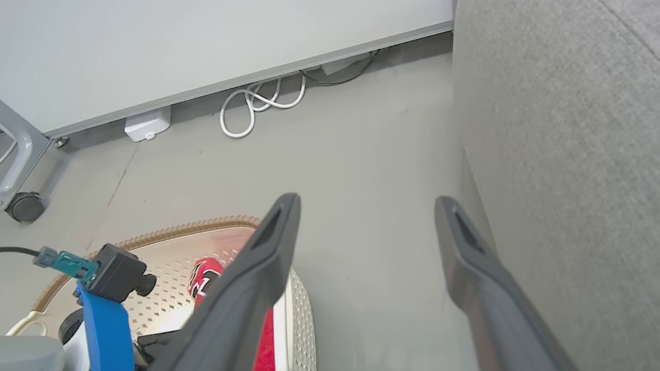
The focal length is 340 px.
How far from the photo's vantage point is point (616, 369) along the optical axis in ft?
0.403

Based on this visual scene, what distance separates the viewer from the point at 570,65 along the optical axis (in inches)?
6.03

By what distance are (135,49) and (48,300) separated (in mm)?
466

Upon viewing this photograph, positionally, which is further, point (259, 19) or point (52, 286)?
point (259, 19)

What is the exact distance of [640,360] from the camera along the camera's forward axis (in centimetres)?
10.9

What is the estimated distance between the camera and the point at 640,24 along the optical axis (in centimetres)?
12.5

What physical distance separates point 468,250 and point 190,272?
0.437 meters

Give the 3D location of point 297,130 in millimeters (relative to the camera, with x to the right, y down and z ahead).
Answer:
(-63, -110, 683)

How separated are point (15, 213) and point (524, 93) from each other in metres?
0.931

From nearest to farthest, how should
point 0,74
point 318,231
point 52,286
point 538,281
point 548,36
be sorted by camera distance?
point 548,36
point 538,281
point 52,286
point 318,231
point 0,74

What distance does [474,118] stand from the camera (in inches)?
12.06

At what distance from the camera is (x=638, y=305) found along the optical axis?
11.0 centimetres

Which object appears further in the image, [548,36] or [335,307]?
[335,307]

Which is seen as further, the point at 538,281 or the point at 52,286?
the point at 52,286

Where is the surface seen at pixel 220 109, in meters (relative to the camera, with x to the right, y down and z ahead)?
(-0.246, -0.174, 0.804)

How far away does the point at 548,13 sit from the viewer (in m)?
0.173

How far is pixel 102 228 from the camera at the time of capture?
67.9 cm

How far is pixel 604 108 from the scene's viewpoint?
0.131 m

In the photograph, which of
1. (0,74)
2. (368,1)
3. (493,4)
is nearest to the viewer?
(493,4)

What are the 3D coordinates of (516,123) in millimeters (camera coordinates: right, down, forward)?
(118, -40, 203)

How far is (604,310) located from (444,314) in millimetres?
289

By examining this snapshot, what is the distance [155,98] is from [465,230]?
79.5 cm

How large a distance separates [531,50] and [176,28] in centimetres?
62.6
